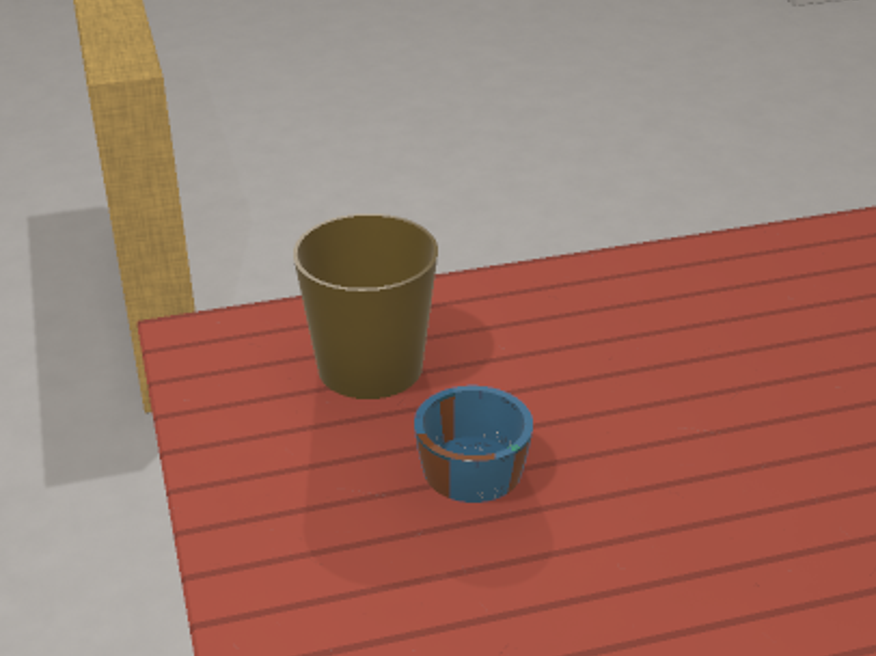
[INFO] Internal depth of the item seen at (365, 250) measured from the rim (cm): 7.2 centimeters
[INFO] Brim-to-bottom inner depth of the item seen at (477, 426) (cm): 2.7 centimeters
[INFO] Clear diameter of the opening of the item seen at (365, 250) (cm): 7.2 centimeters
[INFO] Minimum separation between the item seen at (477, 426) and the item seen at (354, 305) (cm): 4.0 centimeters
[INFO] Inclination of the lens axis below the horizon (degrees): 35°
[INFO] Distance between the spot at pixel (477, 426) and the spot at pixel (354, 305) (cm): 8.9 centimeters
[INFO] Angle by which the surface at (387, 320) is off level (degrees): 83°
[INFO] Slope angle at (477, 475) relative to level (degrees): 83°
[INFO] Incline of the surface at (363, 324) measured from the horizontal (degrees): 83°
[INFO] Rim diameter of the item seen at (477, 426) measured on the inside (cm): 5.0 centimeters
